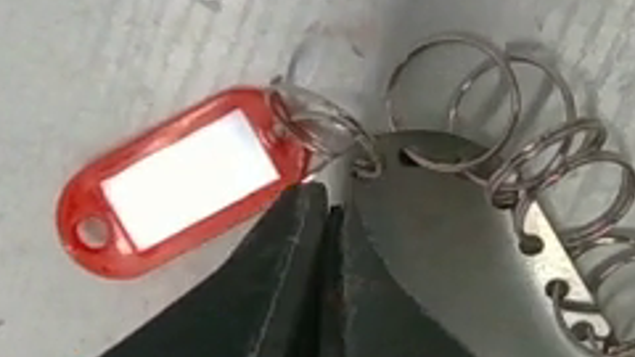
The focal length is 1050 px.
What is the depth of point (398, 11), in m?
0.174
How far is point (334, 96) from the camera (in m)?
0.180
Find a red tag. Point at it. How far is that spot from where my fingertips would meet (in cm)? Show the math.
Where the fingertips would meet: at (324, 216), depth ≈ 14.9 cm
Red tag: at (197, 175), depth ≈ 18.7 cm
Ahead = object depth - fingertip depth = 18.7 - 14.9 = 3.8 cm
Right of the fingertips ≈ -2.4 cm
Down from the fingertips ≈ -0.3 cm
Total distance = √(ahead² + right² + down²) = √(3.8² + (-2.4)² + (-0.3)²) = 4.5 cm
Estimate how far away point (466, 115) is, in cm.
17.9
